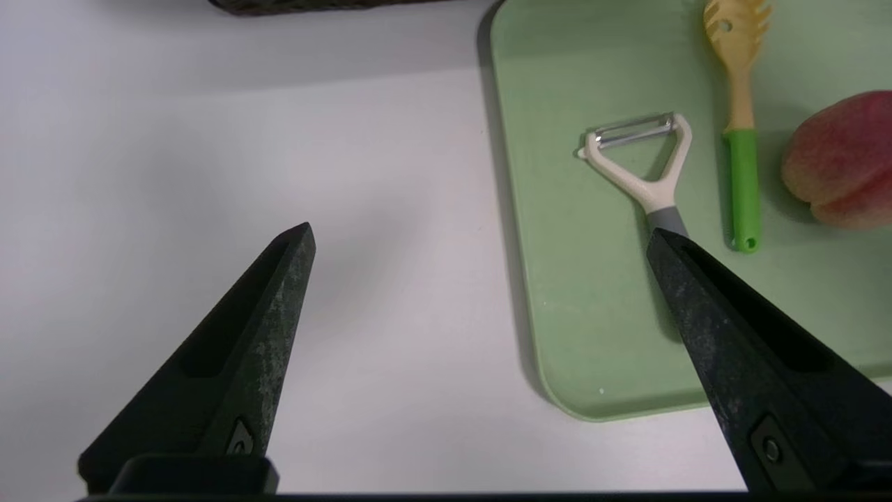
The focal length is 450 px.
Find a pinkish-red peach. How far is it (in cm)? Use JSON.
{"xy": [837, 157], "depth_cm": 23.7}
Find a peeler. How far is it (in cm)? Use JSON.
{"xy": [651, 192], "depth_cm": 26.7}
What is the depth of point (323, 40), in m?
0.287
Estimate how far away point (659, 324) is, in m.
0.270
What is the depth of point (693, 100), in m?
0.288
